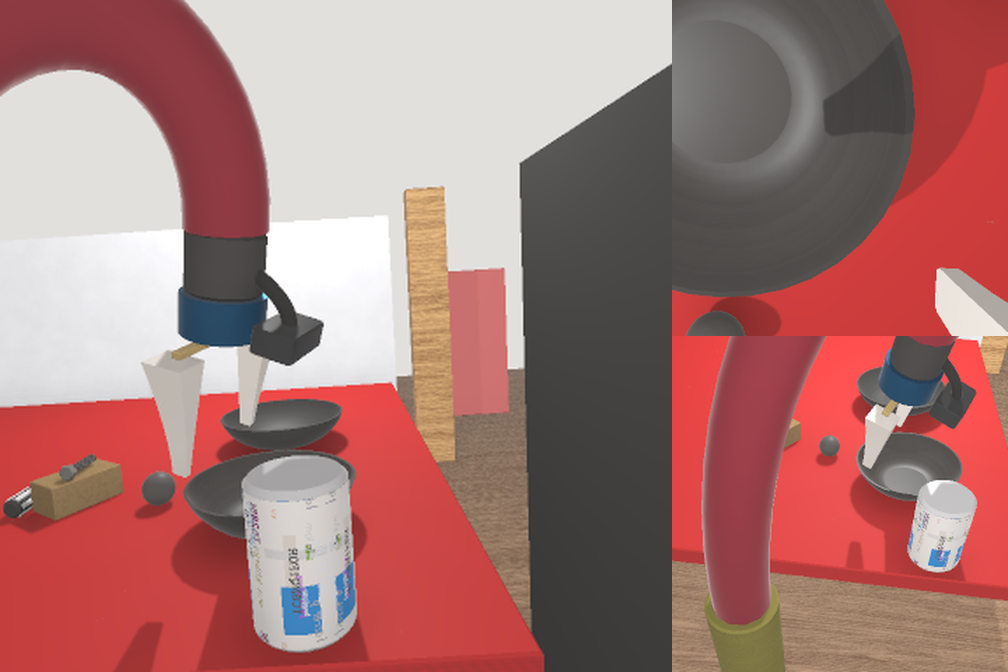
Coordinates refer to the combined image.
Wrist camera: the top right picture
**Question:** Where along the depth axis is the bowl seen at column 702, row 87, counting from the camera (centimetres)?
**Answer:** about 17.9 cm

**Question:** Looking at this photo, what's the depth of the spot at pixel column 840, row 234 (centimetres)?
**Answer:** about 17.7 cm

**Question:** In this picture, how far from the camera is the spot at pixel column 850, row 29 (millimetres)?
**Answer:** about 148 mm

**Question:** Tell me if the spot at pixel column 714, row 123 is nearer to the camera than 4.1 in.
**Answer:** no

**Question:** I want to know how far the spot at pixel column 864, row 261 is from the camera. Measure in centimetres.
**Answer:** about 23.2 cm

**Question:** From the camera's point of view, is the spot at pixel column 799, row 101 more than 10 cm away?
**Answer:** yes

